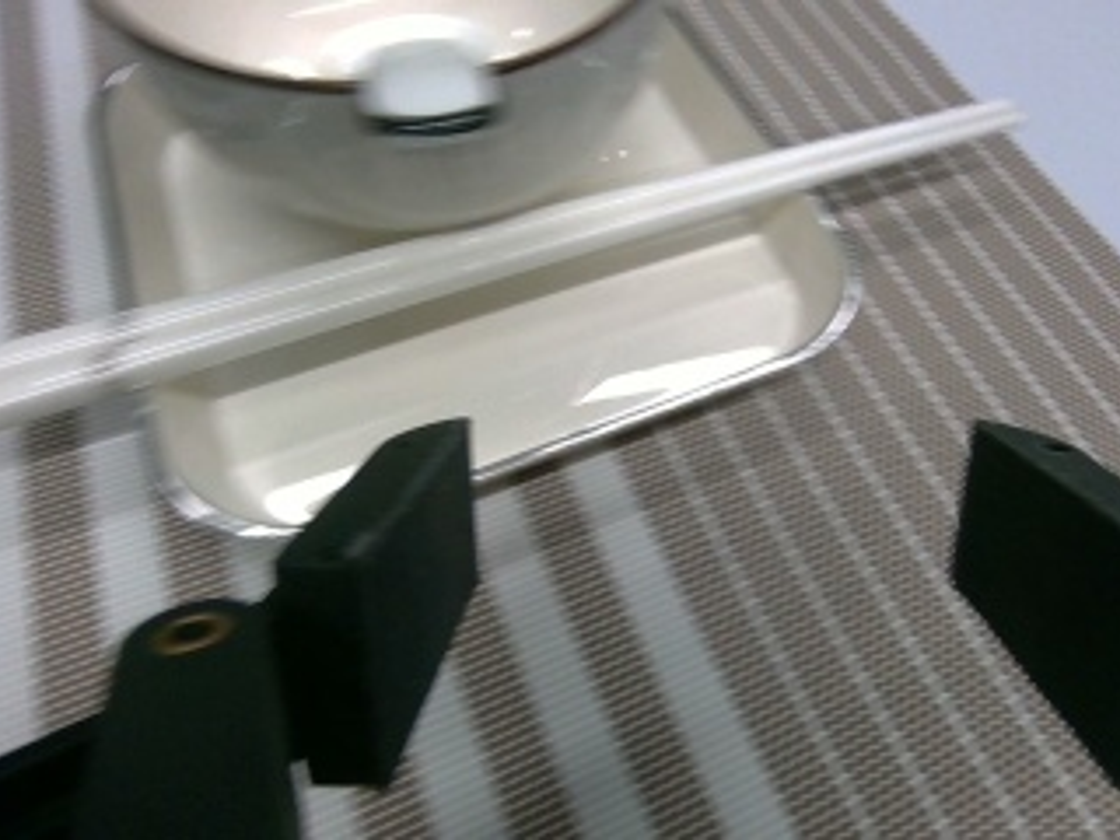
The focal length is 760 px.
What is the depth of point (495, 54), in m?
0.196
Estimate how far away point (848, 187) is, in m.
0.214
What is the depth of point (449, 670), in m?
0.143
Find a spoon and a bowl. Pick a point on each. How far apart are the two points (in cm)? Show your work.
Spoon: pixel (421, 85), depth ≈ 10.1 cm
Bowl: pixel (264, 106), depth ≈ 12.5 cm
Gap across the image ≈ 3.4 cm
Depth gap = 12.5 − 10.1 = 2.4 cm
Straight-line distance = √(gap across the image² + depth gap²) = √(3.4² + 2.4²) = 4.2 cm
